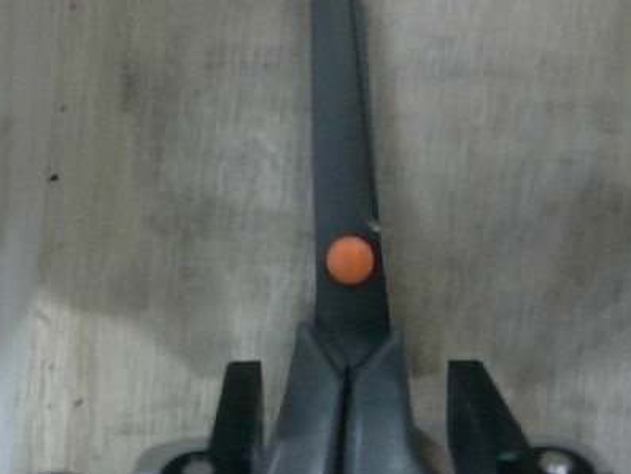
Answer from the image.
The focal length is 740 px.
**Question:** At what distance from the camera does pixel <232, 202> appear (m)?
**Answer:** 0.154

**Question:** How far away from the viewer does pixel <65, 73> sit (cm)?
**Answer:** 14.8

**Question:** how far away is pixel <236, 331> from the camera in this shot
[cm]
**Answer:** 15.8

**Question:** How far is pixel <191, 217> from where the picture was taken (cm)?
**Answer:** 15.4

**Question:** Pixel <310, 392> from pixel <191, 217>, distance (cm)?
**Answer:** 4.3

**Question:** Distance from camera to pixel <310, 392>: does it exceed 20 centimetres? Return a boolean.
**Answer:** False

